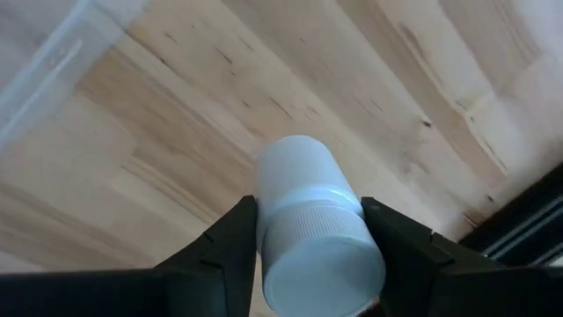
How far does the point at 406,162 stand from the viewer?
0.698 feet

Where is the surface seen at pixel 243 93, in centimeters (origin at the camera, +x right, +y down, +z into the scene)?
(-2.7, -3.9, 17.2)

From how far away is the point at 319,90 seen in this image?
0.178 meters

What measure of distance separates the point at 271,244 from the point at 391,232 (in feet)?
0.109

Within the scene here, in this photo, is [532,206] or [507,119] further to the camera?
[532,206]

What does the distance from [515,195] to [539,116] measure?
74 millimetres

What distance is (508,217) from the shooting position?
248 millimetres

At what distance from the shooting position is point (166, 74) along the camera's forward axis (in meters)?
0.160

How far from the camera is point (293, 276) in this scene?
0.248 feet

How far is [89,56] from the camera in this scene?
15.0cm

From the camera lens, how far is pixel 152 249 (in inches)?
8.32

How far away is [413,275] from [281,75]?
0.133 metres

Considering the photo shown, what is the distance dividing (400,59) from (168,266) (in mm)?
175

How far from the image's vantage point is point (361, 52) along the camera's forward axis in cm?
17.2

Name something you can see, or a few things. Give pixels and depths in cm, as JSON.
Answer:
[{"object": "small white capped pill bottle", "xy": [312, 224], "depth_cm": 7.6}]

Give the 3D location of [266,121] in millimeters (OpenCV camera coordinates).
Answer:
(-13, -23, 182)

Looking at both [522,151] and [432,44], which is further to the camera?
[522,151]

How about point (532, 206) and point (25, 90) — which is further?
point (532, 206)
